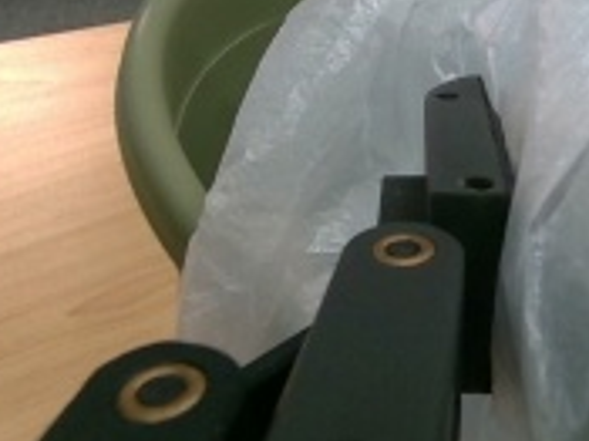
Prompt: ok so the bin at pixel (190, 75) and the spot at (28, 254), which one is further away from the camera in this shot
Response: the spot at (28, 254)

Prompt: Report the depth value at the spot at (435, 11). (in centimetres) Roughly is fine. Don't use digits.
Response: thirteen centimetres

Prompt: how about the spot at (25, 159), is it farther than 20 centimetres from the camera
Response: yes

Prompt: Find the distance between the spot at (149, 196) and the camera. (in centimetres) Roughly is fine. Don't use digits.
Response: thirteen centimetres

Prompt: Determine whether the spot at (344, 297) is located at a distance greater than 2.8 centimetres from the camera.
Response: yes

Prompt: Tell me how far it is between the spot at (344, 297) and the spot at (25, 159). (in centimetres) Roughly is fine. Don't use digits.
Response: thirty-eight centimetres

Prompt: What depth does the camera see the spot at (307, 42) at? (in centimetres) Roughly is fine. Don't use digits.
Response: fourteen centimetres

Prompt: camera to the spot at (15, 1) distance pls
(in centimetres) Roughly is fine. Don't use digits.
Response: one hundred sixty-two centimetres

